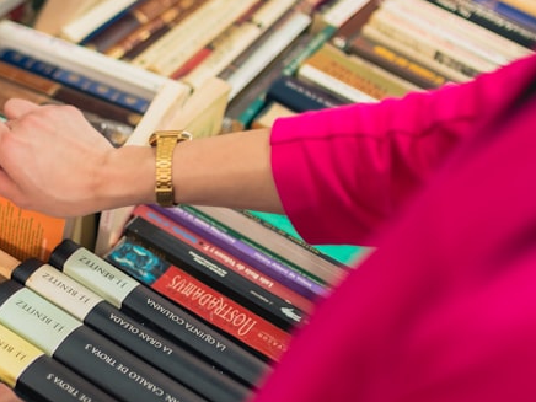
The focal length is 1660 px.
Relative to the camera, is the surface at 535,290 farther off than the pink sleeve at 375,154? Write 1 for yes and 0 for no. 0
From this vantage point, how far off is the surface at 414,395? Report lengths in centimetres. ~66.3 centimetres
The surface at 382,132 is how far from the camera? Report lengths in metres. ~1.035 metres
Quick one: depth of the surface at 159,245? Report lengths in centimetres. ~116.7 centimetres
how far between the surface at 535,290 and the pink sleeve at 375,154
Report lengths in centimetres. ~39.9 centimetres
